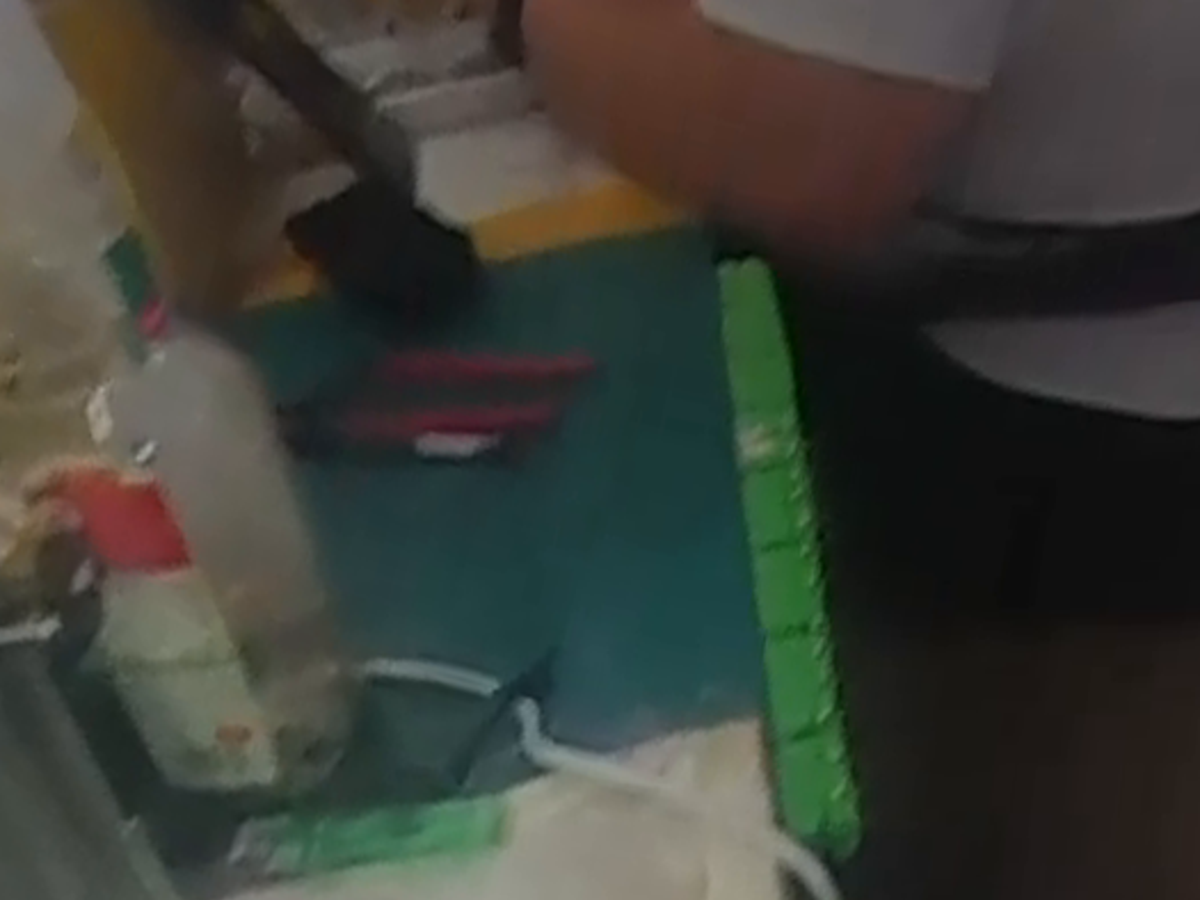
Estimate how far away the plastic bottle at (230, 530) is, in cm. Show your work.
Opposite edges: (160, 338), (344, 754)
True span ≈ 13.1 cm
Apparent span = √((344 - 160)² + (754 - 338)²) = 455 px
Focal length ≈ 1810 px
Distance from the camera = focal length × true span / apparent span = 1810 × 13.1 / 455 = 52.1 cm
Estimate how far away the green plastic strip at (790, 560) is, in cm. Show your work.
Opposite edges: (741, 259), (824, 857)
True span ≈ 20.8 cm
Apparent span = √((824 - 741)² + (857 - 259)²) = 604 px
Distance from the camera = focal length × true span / apparent span = 1810 × 20.8 / 604 = 62.3 cm
